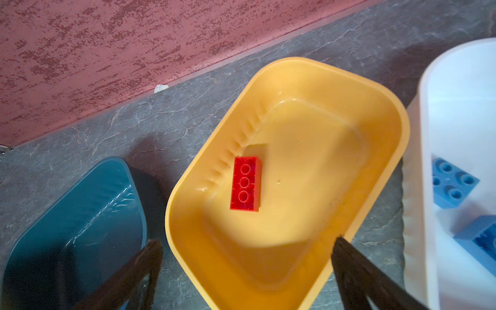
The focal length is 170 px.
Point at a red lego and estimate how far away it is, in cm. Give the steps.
Pixel: (245, 194)
Edges: (232, 181), (260, 184)
Span in pixels = √((260 - 232)² + (184 - 181)²) = 28 px
Actual span ≈ 3.5 cm
Distance from the camera = focal length · actual span / span in pixels = 170 · 3.5 / 28 = 21.2 cm
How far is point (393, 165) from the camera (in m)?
0.14
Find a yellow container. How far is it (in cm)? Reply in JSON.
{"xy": [323, 123], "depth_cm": 23.0}
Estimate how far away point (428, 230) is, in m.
0.12
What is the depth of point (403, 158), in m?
0.18
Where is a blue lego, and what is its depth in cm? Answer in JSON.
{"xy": [447, 185], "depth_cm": 15.9}
